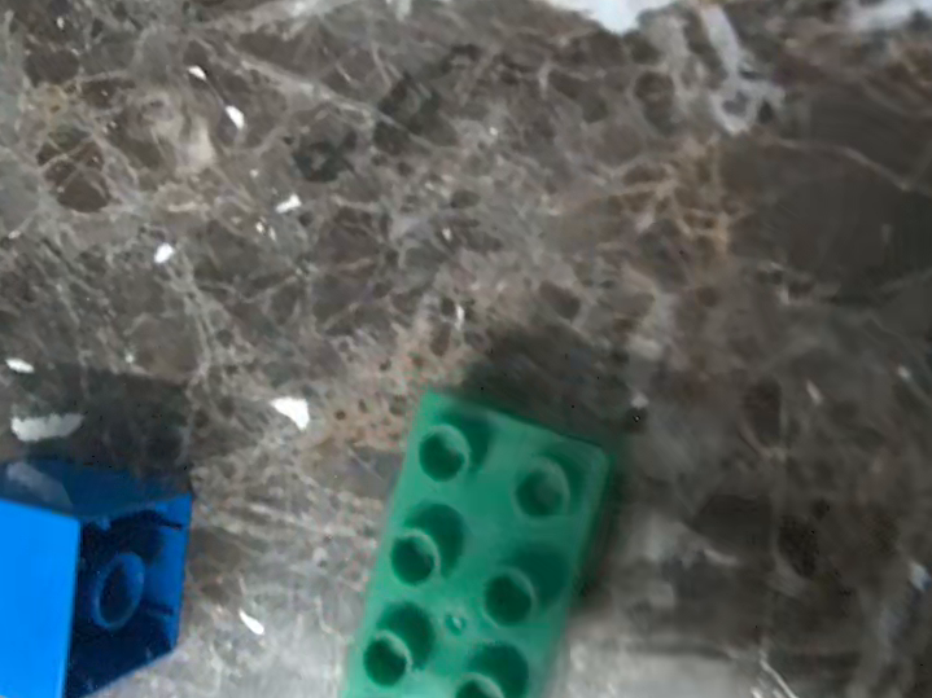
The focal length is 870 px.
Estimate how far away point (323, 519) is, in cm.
16.7
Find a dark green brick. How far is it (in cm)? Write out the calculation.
Location: (468, 609)
Endpoints: (369, 591), (557, 649)
Size in the image = √((557 − 369)² + (649 − 591)²) = 197 px
True size ≈ 3.2 cm
Distance from the camera = focal length × true size / size in the image = 870 × 3.2 / 197 = 14.1 cm
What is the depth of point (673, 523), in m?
0.15
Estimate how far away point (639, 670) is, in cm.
15.1
